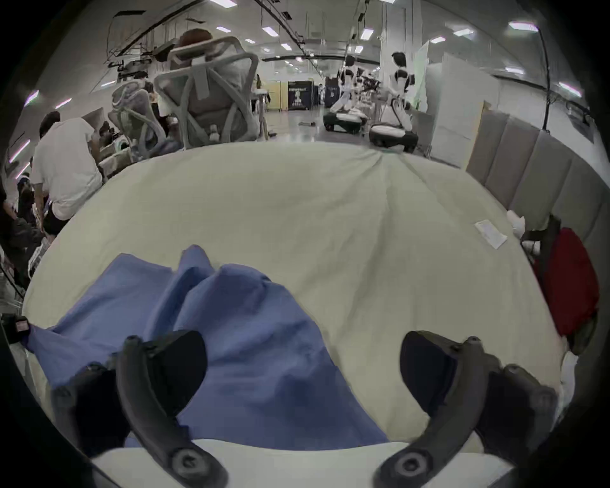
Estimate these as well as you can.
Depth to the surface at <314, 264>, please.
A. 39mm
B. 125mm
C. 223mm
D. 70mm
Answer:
C
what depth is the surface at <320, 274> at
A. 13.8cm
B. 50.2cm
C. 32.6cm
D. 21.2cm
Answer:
D
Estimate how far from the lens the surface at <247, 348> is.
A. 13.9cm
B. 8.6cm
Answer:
A
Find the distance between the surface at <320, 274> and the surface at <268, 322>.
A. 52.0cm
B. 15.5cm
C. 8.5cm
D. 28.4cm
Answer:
C
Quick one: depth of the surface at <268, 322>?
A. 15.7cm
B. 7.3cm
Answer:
A
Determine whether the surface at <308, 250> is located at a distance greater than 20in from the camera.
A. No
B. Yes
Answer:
A
